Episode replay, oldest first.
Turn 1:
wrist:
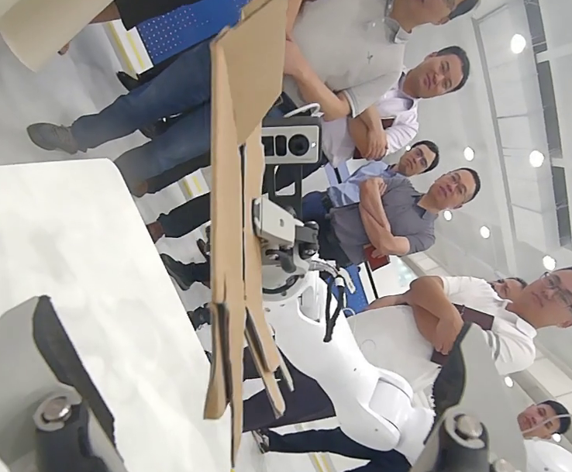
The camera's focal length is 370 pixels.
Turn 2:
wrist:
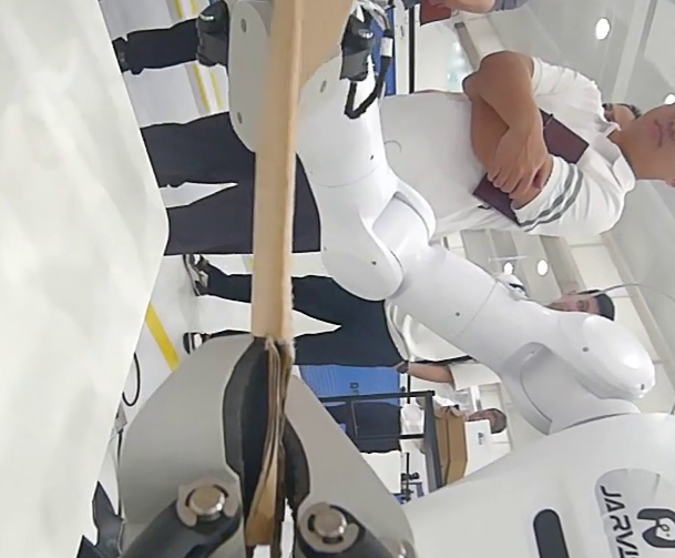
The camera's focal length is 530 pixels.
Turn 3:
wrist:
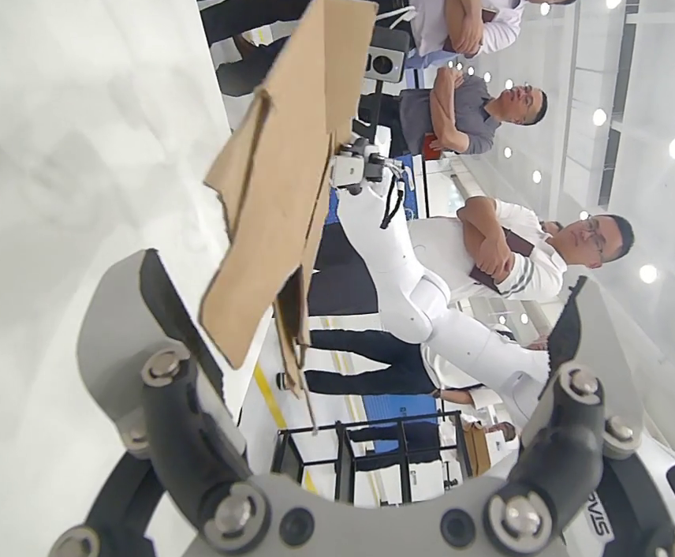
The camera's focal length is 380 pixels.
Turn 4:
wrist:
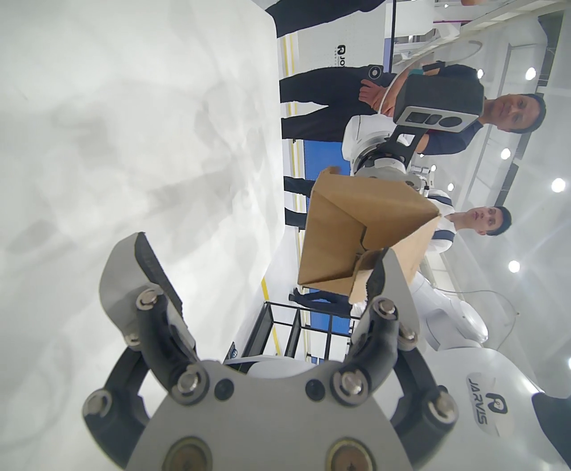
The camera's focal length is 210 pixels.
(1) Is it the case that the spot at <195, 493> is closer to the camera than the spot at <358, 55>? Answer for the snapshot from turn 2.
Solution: yes
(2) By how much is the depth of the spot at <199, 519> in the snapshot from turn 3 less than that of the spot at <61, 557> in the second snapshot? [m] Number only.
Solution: 0.31
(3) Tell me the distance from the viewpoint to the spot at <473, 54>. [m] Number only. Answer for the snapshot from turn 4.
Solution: 3.55
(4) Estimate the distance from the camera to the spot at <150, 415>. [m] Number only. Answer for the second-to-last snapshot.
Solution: 0.07
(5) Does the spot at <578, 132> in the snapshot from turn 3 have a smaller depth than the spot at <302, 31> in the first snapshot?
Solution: no
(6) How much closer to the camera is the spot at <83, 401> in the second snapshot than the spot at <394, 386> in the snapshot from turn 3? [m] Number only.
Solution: 1.83
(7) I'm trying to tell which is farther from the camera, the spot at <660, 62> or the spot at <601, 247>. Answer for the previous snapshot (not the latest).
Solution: spot at <660, 62>
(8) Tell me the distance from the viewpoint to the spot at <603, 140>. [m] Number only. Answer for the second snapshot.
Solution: 1.20
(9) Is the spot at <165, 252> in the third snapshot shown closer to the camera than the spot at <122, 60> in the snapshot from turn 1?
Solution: yes
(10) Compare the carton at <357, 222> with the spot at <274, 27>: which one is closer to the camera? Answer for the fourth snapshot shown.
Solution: carton at <357, 222>
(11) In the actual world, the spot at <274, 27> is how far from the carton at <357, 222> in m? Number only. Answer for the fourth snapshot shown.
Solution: 0.60
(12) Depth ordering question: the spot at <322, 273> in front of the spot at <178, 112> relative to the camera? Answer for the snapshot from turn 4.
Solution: yes
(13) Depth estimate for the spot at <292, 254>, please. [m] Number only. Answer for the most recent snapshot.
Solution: 3.36
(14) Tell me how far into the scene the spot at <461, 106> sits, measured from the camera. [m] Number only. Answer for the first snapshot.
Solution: 5.15
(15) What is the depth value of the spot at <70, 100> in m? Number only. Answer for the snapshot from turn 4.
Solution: 0.14
